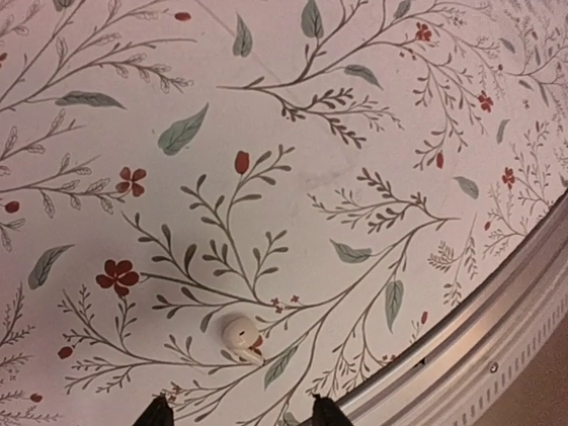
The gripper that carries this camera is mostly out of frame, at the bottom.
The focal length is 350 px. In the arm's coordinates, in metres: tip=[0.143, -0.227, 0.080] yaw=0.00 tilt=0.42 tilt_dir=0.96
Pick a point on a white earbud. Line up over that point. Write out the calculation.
White earbud: pixel (241, 334)
Where the gripper would land: (204, 324)
Error right in the picture: about 0.018 m
Error up in the picture: about -0.004 m
Picture right, in the arm's axes = (cos(yaw), sin(yaw)) = (cos(0.00), sin(0.00)) = (1.000, 0.000)
Picture up, in the arm's axes = (-sin(yaw), cos(yaw)) = (0.000, 1.000)
Move = error right * picture right + error up * picture up = 0.018 * (1.000, 0.000) + (-0.004) * (0.000, 1.000) = (0.018, -0.004) m
Goal = tip + move = (0.143, -0.227) + (0.018, -0.004) = (0.161, -0.231) m
Length of the move = sqrt(0.018^2 + (-0.004)^2) = 0.018 m
Lined up before the move (within 0.02 m)? 0.018 < 0.02, so yes
